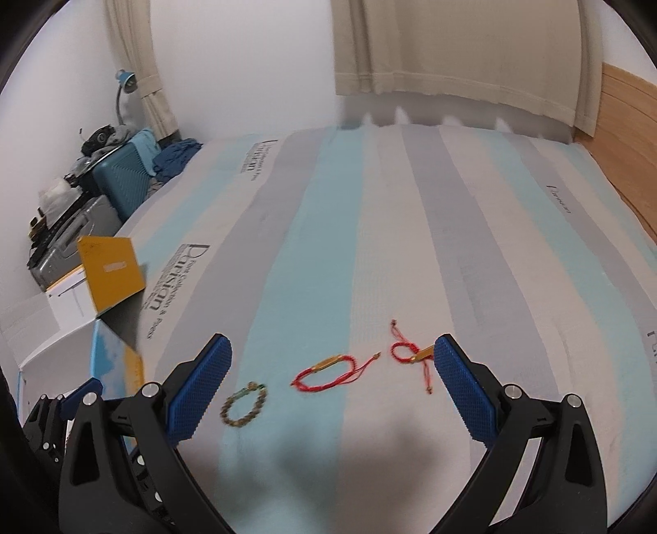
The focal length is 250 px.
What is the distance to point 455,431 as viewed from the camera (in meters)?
0.22

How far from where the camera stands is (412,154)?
739 millimetres

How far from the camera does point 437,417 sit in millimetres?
240

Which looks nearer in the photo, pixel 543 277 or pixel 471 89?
pixel 543 277

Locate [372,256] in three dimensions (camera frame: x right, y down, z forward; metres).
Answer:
(0.066, -0.020, 0.454)

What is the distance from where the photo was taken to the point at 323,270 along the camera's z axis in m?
0.44

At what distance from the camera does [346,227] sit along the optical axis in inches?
20.55

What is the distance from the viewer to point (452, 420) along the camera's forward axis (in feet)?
0.77

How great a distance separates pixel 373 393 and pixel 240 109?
1185 millimetres

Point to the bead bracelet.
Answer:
[244,405]

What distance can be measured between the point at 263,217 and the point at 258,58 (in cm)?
79.1

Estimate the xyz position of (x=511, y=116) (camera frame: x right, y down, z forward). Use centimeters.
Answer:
(81.2, -69.8, 80.2)

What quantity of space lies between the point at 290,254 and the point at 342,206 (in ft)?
0.60

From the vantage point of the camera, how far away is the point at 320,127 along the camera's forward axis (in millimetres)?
960

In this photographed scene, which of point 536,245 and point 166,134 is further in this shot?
point 166,134

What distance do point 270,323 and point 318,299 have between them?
0.08m

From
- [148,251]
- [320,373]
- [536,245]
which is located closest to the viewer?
[320,373]

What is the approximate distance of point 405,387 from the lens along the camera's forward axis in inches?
10.82
